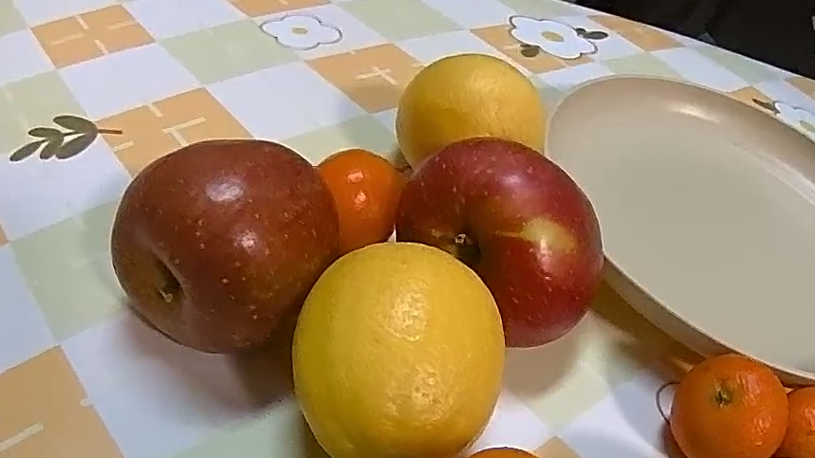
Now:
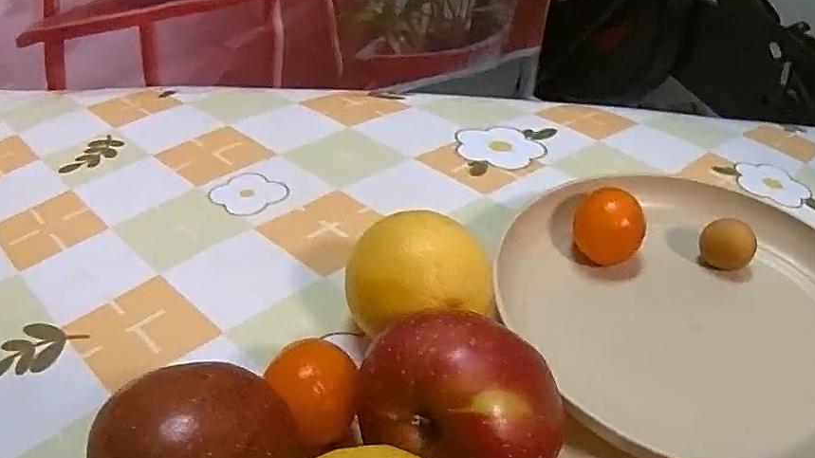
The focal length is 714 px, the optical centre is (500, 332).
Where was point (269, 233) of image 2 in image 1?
[319, 68]
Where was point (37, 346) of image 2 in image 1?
[66, 135]
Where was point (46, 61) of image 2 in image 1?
out of view
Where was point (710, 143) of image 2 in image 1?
[752, 79]
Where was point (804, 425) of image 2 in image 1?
out of view
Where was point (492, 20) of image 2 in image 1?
out of view
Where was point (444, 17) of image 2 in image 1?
out of view
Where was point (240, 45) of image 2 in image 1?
out of view
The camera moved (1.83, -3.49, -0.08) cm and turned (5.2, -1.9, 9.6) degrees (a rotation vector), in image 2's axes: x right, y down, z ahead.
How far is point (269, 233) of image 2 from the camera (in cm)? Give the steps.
Same point in image 1: (319, 68)
Lens distortion: too large to triangulate
Depth by eye ≈ 33.7 cm
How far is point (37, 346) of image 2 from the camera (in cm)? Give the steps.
Same point in image 1: (66, 135)
Lens distortion: too large to triangulate
Depth by eye ≈ 26.1 cm
